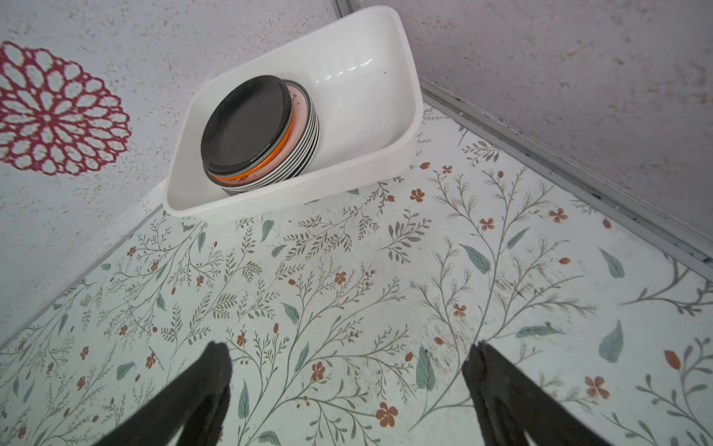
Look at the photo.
depth to the bin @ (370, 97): 37.9 cm
forward reach from the gripper tips to the plates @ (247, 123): 30.6 cm
alignment offset from the gripper axis to the plates: 14.5 cm left / 4.0 cm up
left or right from the gripper to the bin: right
